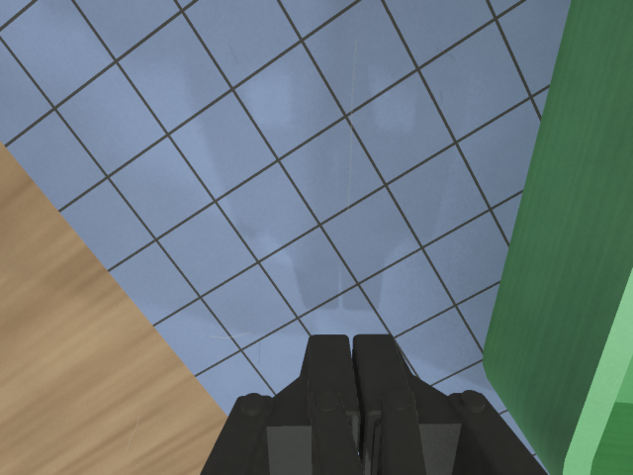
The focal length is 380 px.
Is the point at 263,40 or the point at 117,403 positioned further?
the point at 117,403

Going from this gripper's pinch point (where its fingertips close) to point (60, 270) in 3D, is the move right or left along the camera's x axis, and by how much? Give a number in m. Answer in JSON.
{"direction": "left", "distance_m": 0.086}

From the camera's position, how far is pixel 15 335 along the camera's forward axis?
12.2cm

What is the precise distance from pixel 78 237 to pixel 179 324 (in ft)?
0.13

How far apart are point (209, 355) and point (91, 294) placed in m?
0.04

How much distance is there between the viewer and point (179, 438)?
5.21 inches

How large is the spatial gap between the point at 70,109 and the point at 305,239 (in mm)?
72

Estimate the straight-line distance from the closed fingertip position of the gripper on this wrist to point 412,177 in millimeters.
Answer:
54

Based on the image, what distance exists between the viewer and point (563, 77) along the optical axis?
0.09 meters

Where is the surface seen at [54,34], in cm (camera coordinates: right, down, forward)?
(-6.6, -5.2, 9.7)

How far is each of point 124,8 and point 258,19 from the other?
3.4 cm

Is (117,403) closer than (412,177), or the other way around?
(412,177)

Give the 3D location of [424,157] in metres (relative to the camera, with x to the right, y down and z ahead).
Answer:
(0.029, -0.022, 0.104)

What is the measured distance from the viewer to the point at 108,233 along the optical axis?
112 millimetres

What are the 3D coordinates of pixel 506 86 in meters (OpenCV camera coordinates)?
(0.049, -0.039, 0.099)

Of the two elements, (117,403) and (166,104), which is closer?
(166,104)

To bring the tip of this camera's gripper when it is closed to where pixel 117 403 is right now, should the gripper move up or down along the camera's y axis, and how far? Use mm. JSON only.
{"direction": "down", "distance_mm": 21}

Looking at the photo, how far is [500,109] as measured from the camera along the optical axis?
0.329ft

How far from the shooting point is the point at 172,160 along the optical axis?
106 millimetres

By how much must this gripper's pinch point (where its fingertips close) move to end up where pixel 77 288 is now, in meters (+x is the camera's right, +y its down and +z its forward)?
(-0.082, -0.019, 0.013)

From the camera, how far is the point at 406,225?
0.11 metres

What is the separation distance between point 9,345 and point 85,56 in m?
0.09

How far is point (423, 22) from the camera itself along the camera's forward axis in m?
0.10

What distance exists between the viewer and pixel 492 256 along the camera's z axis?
0.366 feet

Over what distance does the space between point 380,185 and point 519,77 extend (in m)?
0.04
